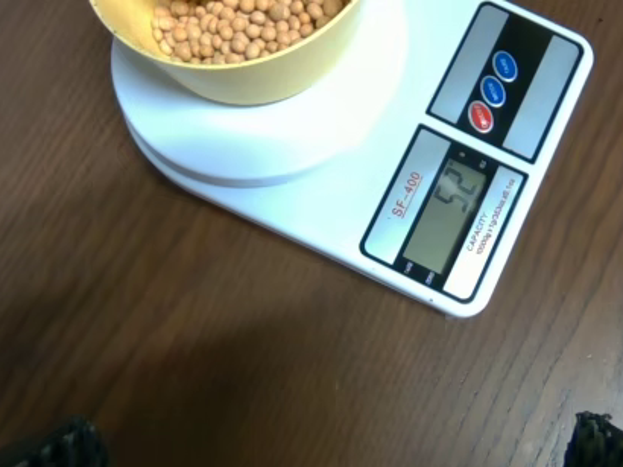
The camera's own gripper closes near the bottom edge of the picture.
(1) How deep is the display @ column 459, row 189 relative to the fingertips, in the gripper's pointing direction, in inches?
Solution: approx. 5.8 inches
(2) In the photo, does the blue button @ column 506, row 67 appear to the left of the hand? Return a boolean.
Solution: false
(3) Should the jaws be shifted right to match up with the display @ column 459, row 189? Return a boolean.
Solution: true
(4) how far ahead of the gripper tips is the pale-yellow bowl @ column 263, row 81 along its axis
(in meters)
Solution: approx. 0.133 meters
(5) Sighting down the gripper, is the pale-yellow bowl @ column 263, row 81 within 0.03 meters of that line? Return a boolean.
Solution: false
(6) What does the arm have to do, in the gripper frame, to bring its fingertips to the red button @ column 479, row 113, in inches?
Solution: right 2.6 inches / up 1.5 inches / forward 6.7 inches
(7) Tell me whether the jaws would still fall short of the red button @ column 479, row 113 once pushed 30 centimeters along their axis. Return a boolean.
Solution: false
